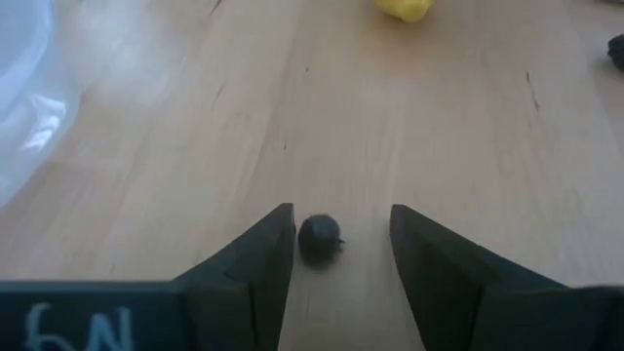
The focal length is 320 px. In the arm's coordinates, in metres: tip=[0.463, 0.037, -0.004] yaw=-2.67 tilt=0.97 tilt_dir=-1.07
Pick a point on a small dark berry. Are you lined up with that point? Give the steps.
Small dark berry: pixel (319, 237)
Going straight down, the gripper lands at: (341, 229)
Gap right in the image ≈ -0.007 m
Gap up in the image ≈ -0.005 m
Image right, in the arm's axes = (cos(yaw), sin(yaw)) = (cos(-2.67), sin(-2.67)) = (-0.891, -0.454)
Image up, in the arm's axes = (-sin(yaw), cos(yaw)) = (0.454, -0.891)
Move = gap right · image right + gap up · image up = -0.007 · (-0.891, -0.454) + (-0.005) · (0.454, -0.891) = (0.004, 0.008) m
Goal = tip + move = (0.463, 0.037) + (0.004, 0.008) = (0.467, 0.045) m
Length of the move = √(0.004² + 0.008²) = 0.009 m
Lined up (within 0.02 m)? 0.009 < 0.02, so yes
